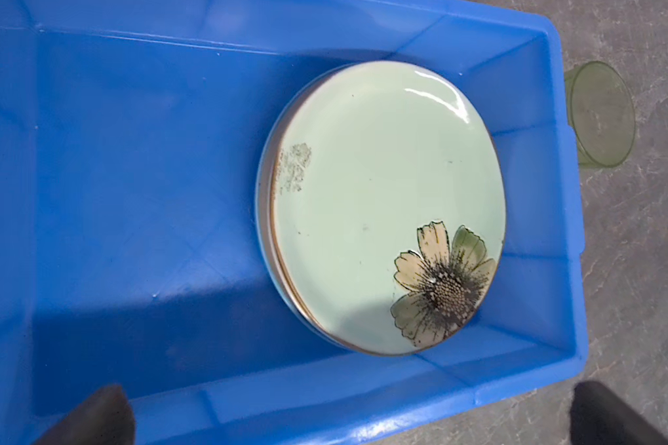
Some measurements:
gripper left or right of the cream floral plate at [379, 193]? left
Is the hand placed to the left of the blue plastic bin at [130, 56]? no
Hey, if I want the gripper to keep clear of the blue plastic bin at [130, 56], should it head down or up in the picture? down
